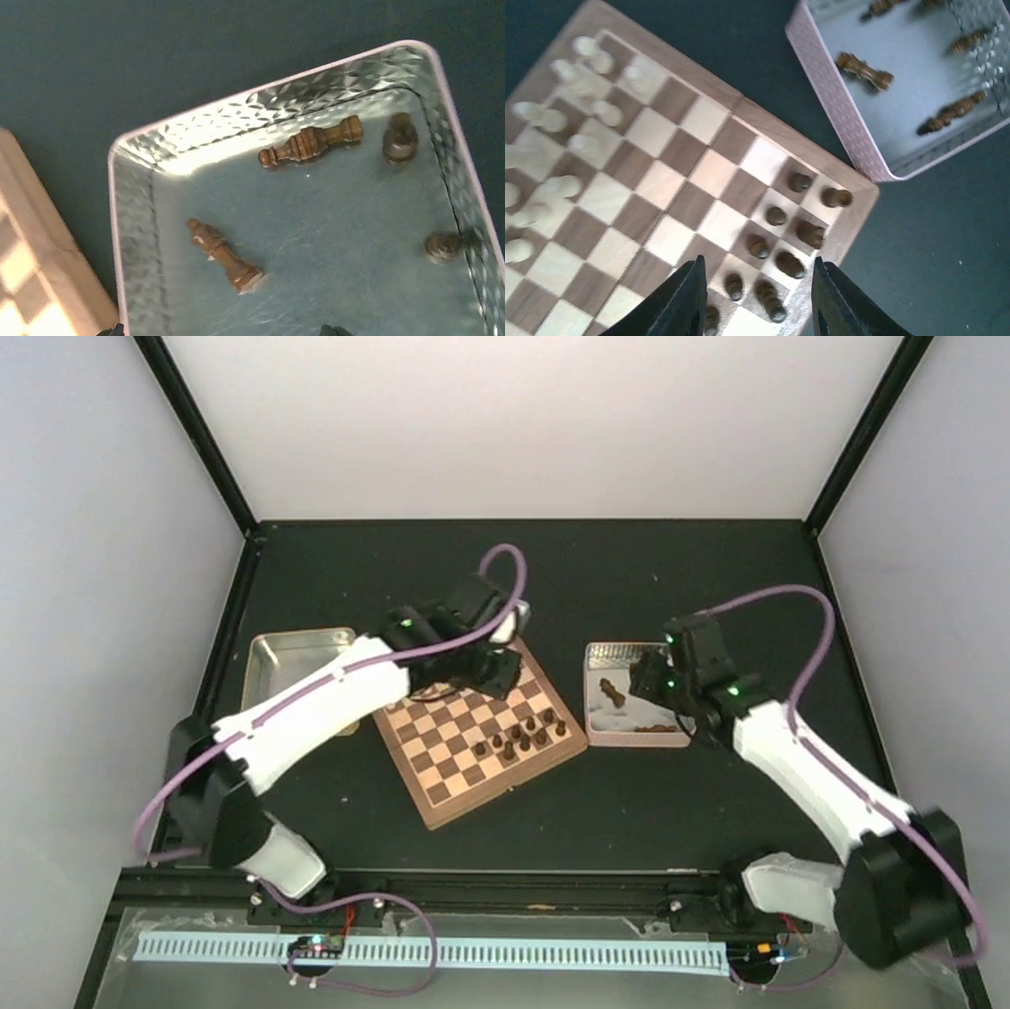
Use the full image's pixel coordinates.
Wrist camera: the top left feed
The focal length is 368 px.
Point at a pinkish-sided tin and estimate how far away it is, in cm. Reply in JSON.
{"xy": [129, 275], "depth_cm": 20.6}
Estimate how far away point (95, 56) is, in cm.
29.8
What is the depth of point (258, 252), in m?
0.220
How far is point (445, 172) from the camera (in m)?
0.182
